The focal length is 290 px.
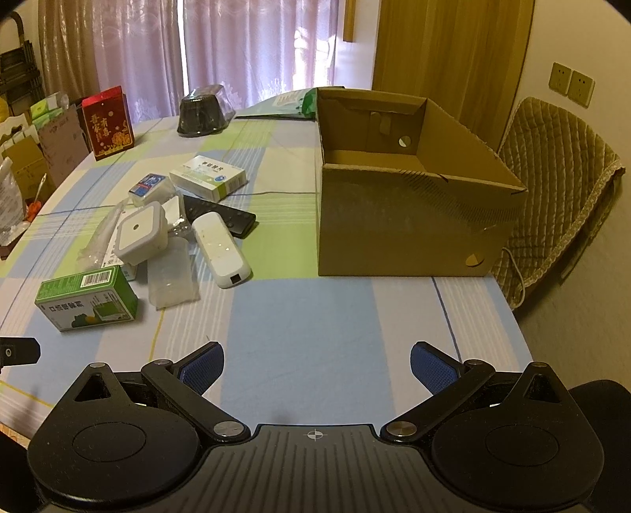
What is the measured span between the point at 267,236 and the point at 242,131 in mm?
382

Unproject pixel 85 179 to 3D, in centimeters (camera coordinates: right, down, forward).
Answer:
(-50.2, -20.5, 47.7)

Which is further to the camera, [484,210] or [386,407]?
[484,210]

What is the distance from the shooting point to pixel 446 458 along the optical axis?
4.5 centimetres

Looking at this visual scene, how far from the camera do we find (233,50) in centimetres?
118.8

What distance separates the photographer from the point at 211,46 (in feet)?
3.763

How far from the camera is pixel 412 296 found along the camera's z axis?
0.993 feet

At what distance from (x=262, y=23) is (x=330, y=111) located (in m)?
1.192

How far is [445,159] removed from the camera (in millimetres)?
419

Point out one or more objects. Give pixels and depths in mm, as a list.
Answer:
- open cardboard box (410, 221): 263 mm
- black remote (225, 215): 367 mm
- white dongle (221, 249): 316 mm

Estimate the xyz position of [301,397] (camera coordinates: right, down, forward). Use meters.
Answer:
(-0.011, 0.102, 0.228)

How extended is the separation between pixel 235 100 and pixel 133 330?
1556 millimetres

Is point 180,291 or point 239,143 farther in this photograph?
point 239,143

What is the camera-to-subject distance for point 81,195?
438mm

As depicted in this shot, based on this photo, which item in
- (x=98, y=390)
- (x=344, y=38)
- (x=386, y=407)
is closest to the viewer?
(x=98, y=390)

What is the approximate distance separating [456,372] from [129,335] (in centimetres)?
29.1

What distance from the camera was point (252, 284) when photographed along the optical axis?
309 millimetres

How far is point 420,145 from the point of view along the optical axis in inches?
20.25
